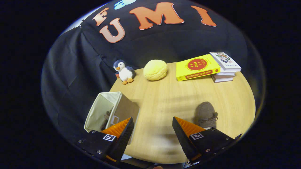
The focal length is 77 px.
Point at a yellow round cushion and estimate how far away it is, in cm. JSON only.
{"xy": [155, 69], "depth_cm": 45.4}
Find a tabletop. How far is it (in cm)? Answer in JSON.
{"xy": [164, 98], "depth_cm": 40.2}
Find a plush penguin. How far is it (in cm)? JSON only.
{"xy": [123, 71], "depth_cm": 57.1}
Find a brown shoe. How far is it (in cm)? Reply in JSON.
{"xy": [206, 114], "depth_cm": 21.3}
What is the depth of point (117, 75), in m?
0.621
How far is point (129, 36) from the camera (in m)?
0.527
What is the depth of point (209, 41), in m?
0.376
